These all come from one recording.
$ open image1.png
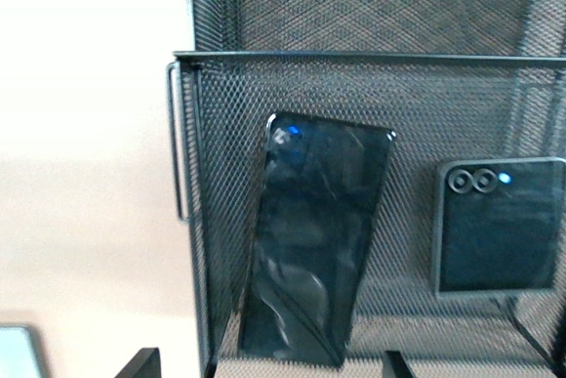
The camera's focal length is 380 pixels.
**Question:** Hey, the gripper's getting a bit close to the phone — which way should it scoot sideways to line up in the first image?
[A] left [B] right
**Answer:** [B]

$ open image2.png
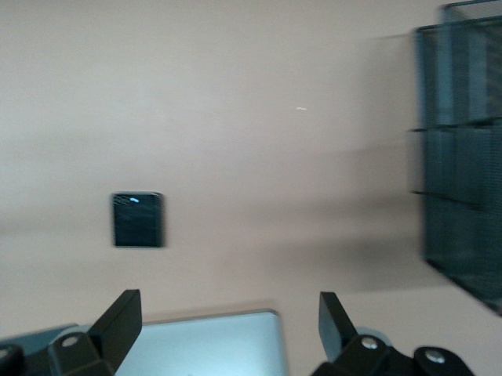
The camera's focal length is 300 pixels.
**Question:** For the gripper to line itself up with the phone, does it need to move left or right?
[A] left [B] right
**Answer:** [A]

